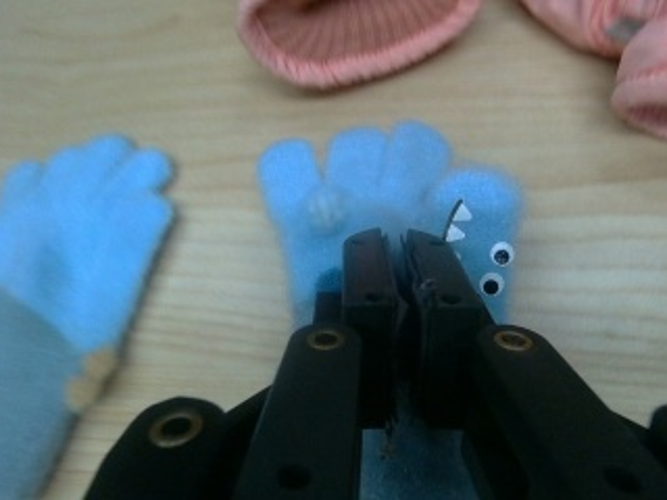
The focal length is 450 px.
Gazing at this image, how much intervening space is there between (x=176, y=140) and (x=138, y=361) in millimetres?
96

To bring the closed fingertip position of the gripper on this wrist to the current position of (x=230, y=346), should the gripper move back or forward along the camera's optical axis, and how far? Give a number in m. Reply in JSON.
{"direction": "forward", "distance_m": 0.035}

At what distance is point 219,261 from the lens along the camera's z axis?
16.4 cm

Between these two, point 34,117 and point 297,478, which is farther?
point 34,117

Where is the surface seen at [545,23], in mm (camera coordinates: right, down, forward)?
(88, -94, 184)

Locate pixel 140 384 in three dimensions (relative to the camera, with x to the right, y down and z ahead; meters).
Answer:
(-0.062, 0.043, 0.147)

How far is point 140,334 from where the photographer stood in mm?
155

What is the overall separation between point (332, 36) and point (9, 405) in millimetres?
164

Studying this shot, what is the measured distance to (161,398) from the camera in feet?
0.469

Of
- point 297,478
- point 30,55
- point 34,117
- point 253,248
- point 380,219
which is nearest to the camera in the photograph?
point 297,478

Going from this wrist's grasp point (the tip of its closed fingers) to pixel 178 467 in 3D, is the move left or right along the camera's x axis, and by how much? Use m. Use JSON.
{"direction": "left", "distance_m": 0.030}

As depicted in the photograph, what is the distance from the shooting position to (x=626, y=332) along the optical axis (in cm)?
12.7

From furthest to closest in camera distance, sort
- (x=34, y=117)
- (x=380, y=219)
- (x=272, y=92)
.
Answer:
(x=34, y=117) → (x=272, y=92) → (x=380, y=219)

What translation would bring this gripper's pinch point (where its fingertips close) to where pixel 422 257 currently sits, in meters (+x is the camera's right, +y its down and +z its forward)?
(0.004, -0.007, -0.028)

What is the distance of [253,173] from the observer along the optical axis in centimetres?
18.0

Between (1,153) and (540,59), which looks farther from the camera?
(1,153)

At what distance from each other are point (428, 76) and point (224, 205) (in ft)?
0.327

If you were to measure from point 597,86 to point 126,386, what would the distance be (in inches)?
7.90

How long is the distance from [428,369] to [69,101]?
22.6 centimetres

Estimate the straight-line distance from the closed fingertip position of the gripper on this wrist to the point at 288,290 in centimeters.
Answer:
5.0

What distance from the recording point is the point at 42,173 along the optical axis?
189mm

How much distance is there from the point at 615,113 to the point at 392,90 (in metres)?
0.085

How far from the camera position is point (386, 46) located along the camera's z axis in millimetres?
178

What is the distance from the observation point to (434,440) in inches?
2.99

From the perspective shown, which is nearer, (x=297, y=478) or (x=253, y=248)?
(x=297, y=478)

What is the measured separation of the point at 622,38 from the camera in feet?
0.512

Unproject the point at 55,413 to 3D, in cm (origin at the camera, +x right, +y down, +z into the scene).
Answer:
(-8.2, 4.9, 13.5)
